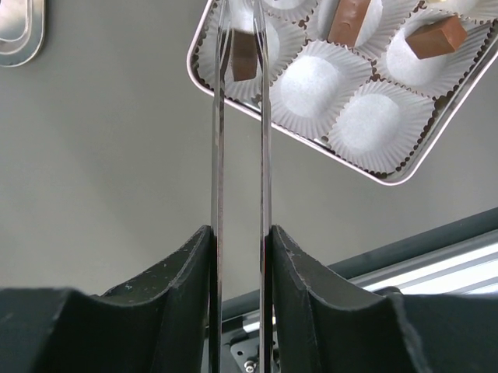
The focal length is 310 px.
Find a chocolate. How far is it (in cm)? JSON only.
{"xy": [437, 37], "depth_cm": 21.2}
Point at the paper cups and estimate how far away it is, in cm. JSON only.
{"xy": [369, 125], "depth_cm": 25.9}
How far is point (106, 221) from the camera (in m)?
0.30
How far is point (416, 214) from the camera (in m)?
0.29
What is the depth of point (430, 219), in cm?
29.7
